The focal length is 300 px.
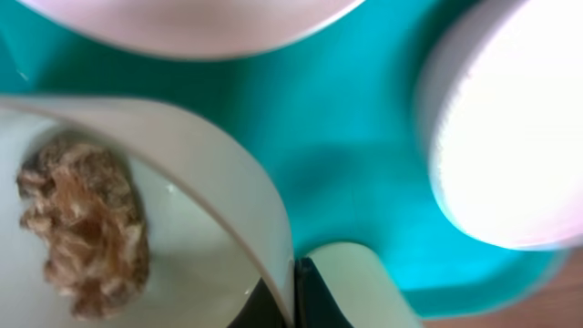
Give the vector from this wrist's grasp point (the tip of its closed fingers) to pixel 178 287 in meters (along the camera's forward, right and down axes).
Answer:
(0.032, -0.048, 0.019)

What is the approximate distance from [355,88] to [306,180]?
0.185 ft

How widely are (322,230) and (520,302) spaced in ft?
0.68

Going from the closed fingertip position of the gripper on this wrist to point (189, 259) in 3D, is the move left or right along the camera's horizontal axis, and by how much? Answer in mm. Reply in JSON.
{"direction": "left", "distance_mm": 43}

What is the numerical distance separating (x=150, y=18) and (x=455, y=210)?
0.14 metres

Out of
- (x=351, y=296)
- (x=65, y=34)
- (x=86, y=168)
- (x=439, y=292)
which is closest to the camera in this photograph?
(x=86, y=168)

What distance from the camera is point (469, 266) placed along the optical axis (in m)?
0.22

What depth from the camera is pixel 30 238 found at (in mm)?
104

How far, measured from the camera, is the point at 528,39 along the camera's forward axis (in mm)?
95

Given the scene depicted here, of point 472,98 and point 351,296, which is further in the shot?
point 351,296

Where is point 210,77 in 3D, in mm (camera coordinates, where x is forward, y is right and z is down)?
(134, -37, -40)

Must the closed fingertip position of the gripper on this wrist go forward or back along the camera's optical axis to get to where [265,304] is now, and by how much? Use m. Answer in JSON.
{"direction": "back", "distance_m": 0.033}

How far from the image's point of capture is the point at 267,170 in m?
0.16

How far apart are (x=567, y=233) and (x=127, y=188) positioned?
19.4 cm

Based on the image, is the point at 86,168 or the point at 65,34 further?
the point at 65,34

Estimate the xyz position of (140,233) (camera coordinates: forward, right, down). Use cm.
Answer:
(11.5, -5.9, 2.7)

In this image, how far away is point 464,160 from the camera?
0.11 m

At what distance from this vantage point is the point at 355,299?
0.15m

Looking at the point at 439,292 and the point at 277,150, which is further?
the point at 439,292

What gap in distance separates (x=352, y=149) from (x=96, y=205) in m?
0.12

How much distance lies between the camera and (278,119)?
5.80 inches

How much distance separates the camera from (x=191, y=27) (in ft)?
0.37

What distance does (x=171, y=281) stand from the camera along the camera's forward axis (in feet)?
0.42

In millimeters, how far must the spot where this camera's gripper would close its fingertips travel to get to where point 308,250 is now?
103

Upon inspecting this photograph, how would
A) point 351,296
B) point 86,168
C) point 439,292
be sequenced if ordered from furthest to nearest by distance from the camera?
point 439,292 > point 351,296 > point 86,168

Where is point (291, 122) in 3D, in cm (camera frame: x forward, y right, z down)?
(14.8, 0.0, -2.1)

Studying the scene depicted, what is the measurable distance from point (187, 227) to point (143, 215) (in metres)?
0.02
